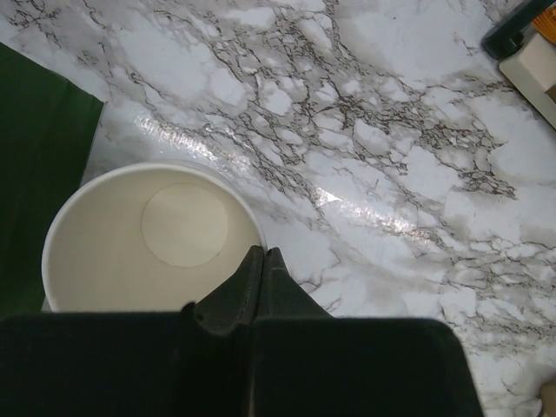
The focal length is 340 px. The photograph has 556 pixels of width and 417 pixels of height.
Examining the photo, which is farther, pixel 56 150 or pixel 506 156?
pixel 506 156

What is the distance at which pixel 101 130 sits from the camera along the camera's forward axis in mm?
276

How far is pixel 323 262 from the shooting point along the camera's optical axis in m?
0.315

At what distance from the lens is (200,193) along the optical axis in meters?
0.213

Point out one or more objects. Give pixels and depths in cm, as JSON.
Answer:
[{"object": "takeout coffee cup", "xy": [157, 235], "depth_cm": 20.7}]

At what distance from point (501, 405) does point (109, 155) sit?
461mm

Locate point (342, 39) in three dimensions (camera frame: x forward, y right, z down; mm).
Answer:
(300, 55, -153)

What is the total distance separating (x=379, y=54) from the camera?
1.003 feet

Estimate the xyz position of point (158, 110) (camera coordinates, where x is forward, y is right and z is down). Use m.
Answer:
(0.282, -0.101, -0.085)

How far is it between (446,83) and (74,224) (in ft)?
1.070

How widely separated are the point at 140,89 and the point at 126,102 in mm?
15

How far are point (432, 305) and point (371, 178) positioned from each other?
14.2 cm

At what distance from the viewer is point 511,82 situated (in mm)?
328

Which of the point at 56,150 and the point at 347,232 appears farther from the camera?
the point at 347,232

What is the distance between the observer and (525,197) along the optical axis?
34.2 cm

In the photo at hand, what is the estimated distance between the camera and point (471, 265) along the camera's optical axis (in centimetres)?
33.9

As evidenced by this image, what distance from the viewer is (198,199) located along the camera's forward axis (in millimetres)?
214

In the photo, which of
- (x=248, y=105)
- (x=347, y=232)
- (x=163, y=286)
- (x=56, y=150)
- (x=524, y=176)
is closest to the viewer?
(x=163, y=286)
